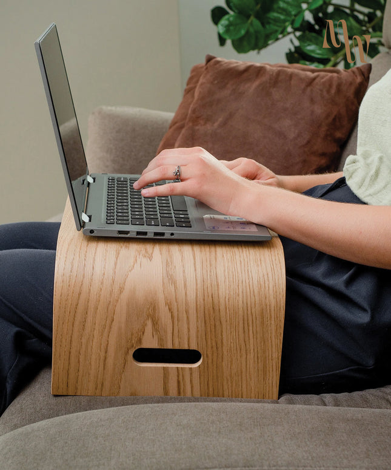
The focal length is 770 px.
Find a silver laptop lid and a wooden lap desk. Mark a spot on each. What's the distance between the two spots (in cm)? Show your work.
Silver laptop lid: at (63, 119), depth ≈ 92.6 cm
Wooden lap desk: at (166, 316), depth ≈ 83.0 cm
Difference in the image plane ≈ 25.9 cm
Depth difference = 92.6 − 83.0 = 9.6 cm
Total distance = √(difference in the image plane² + depth difference²) = √(25.9² + 9.6²) = 27.6 cm
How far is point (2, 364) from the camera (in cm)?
88.1
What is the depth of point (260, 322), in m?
0.84
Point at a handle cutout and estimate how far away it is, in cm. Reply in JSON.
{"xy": [167, 357], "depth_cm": 90.9}
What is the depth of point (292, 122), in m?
1.38
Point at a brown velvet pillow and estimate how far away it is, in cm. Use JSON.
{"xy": [269, 112], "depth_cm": 139.3}
